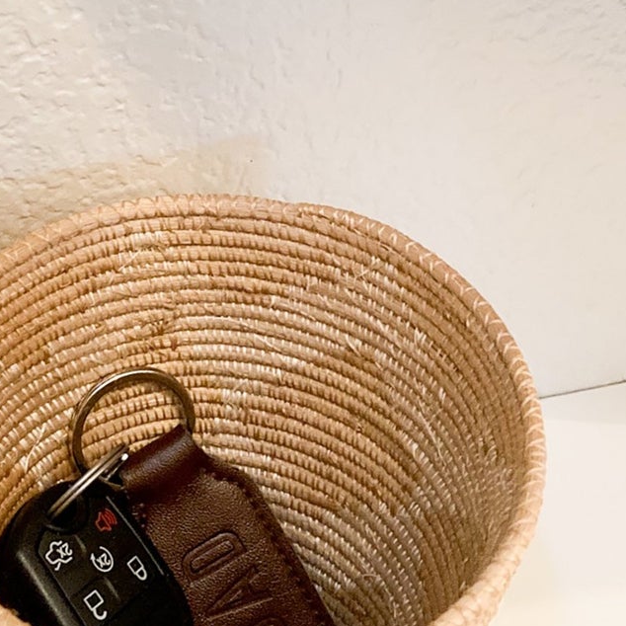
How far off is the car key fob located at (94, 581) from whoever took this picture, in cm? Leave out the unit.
43.5

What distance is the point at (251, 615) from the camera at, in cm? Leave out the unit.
45.3

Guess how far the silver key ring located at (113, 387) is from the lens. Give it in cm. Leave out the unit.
46.2

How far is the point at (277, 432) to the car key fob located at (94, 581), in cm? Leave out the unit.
7.3

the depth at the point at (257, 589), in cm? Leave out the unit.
45.6

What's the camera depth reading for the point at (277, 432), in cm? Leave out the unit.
48.4

